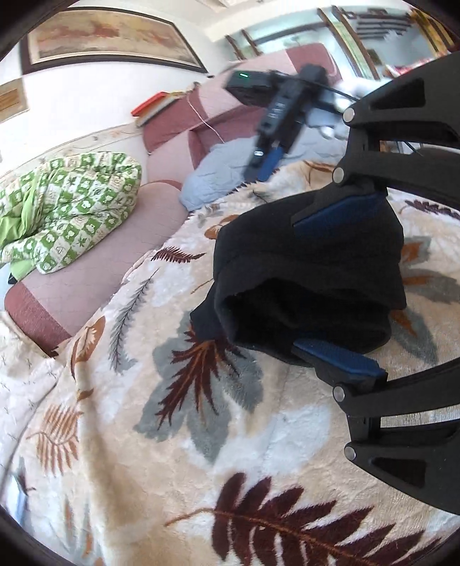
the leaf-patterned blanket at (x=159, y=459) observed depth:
11.2 centimetres
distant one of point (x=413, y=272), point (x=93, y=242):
point (x=93, y=242)
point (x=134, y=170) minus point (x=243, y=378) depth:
32.3 centimetres
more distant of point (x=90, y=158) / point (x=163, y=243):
point (x=163, y=243)
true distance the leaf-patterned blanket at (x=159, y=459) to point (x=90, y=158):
63.9 centimetres
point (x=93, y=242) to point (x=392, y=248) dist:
58.1 centimetres
